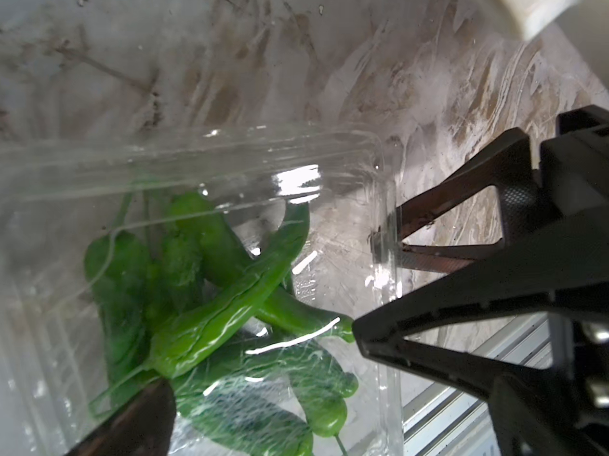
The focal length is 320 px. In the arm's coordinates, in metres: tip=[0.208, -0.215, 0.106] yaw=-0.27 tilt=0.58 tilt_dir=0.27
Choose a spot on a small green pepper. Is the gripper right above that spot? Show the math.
Small green pepper: pixel (298, 318)
Where the gripper would land: (278, 317)
Gap right in the picture ≈ 0.009 m
Gap up in the picture ≈ -0.003 m
Picture right, in the arm's axes = (cos(yaw), sin(yaw)) = (cos(-0.27), sin(-0.27)) = (0.964, -0.267)
Picture up, in the arm's axes = (-sin(yaw), cos(yaw)) = (0.267, 0.964)
Move = gap right · picture right + gap up · picture up = 0.009 · (0.964, -0.267) + (-0.003) · (0.267, 0.964) = (0.008, -0.005) m
Target = tip + move = (0.208, -0.215) + (0.008, -0.005) = (0.216, -0.220) m
Length of the move = √(0.008² + (-0.005)²) = 0.009 m
Lined up (within 0.02 m)? 0.009 < 0.02, so yes
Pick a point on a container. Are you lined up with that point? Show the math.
Container: pixel (35, 200)
Where the gripper would land: (278, 317)
Gap right in the picture ≈ -0.082 m
Gap up in the picture ≈ 0.047 m
Picture right, in the arm's axes = (cos(yaw), sin(yaw)) = (cos(-0.27), sin(-0.27)) = (0.964, -0.267)
Picture up, in the arm's axes = (-sin(yaw), cos(yaw)) = (0.267, 0.964)
Move = gap right · picture right + gap up · picture up = -0.082 · (0.964, -0.267) + 0.047 · (0.267, 0.964) = (-0.066, 0.067) m
Target = tip + move = (0.208, -0.215) + (-0.066, 0.067) = (0.142, -0.148) m
Length of the move = √((-0.066)² + 0.067²) = 0.094 m
Lined up (within 0.02 m)? 0.094 ≥ 0.02, so no
